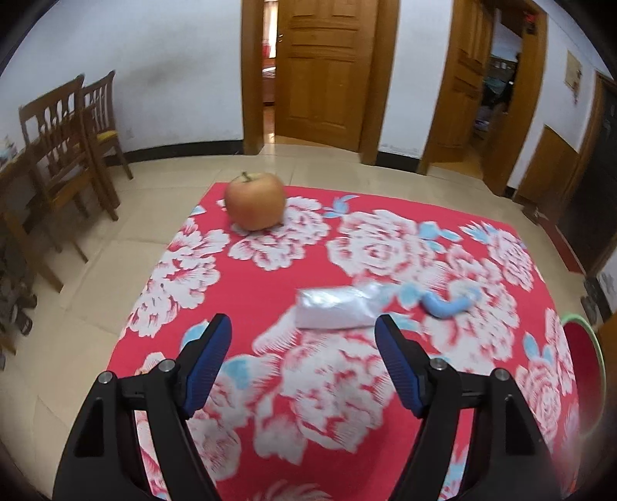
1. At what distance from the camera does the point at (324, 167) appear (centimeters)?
155.4 cm
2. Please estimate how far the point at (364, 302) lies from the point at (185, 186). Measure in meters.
1.506 m
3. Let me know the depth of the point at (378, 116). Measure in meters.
1.374 m
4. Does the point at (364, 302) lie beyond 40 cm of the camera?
no
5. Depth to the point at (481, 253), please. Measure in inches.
10.5 in
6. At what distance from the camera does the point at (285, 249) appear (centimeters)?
25.2 cm
